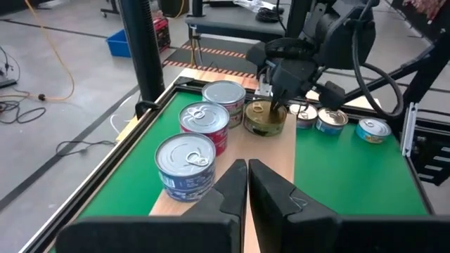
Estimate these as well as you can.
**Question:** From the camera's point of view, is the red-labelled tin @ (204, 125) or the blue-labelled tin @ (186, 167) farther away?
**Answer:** red-labelled tin

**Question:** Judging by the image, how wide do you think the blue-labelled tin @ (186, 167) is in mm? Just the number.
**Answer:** 77

